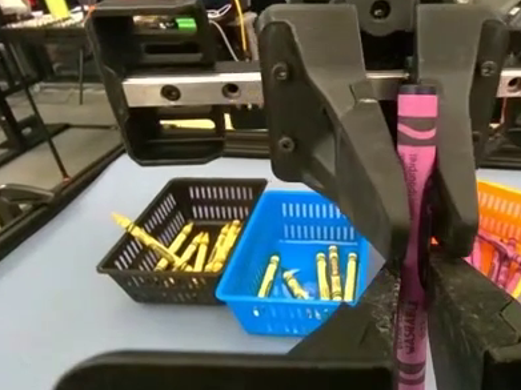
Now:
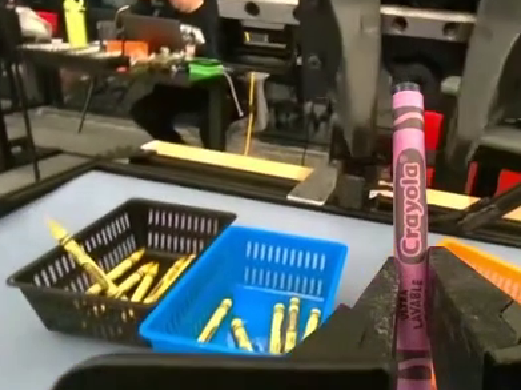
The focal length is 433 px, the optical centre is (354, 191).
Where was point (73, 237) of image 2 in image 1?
[135, 223]
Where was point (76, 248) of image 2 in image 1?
[140, 232]
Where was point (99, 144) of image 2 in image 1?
[104, 112]
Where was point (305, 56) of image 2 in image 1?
moved
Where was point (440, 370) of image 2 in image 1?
on the gripper
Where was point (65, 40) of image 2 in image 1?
[46, 11]
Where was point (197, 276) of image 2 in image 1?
[248, 241]
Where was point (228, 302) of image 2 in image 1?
[276, 258]
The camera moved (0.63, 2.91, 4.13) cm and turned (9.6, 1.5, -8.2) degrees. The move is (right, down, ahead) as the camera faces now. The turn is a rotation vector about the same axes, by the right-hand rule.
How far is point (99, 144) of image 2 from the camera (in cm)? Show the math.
Same point in image 1: (104, 112)
Lens distortion: small
Without the rotation = (104, 112) rotated by (-9.6, -1.5, 8.2) degrees = (103, 149)
Disparity in y = 149 - 144 = 5 px, too small to triangulate
Estimated depth ≈ 294.9 cm
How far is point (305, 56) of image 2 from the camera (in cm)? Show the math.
Same point in image 1: it moved, so can't triangulate
Estimated depth ≈ 16.9 cm
